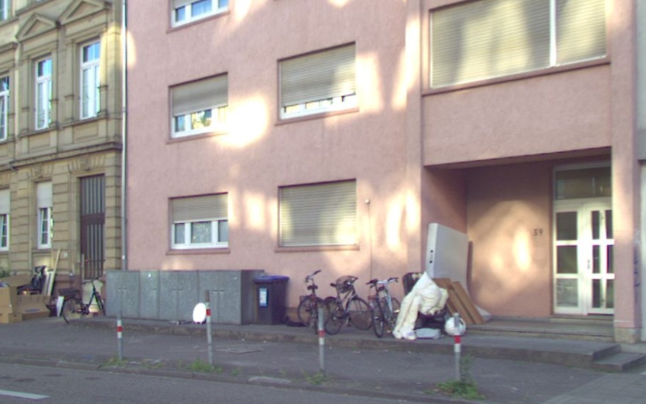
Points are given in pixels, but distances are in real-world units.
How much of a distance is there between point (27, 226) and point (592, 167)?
54.3 feet

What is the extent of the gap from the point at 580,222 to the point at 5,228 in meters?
18.6

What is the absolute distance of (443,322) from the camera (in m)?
14.4

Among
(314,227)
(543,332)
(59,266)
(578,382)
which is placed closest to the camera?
(578,382)

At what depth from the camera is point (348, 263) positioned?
53.4 feet

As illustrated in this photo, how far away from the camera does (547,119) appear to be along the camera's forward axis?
13.7 metres

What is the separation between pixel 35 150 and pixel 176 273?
7397 millimetres

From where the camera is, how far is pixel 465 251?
52.0 ft

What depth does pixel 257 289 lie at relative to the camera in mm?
17156

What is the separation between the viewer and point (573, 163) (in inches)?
600

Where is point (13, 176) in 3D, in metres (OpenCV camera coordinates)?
(-10.21, -0.86, 24.25)

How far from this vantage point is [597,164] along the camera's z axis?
15.2 metres

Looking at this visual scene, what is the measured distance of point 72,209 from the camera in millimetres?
21958

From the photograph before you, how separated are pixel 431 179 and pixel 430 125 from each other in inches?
39.3

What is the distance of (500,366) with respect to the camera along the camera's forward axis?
38.6 ft

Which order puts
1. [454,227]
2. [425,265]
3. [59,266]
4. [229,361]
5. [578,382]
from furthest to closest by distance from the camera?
1. [59,266]
2. [454,227]
3. [425,265]
4. [229,361]
5. [578,382]

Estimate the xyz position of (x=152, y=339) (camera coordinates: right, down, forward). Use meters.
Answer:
(-3.80, 2.96, 16.45)

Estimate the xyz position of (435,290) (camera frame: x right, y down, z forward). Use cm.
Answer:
(198, 155, 1385)

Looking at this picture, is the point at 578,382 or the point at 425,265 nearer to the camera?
the point at 578,382

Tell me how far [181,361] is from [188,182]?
24.5 feet

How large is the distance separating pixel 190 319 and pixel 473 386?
9563 millimetres

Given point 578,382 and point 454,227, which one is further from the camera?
point 454,227

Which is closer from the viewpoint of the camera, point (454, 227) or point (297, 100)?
point (454, 227)
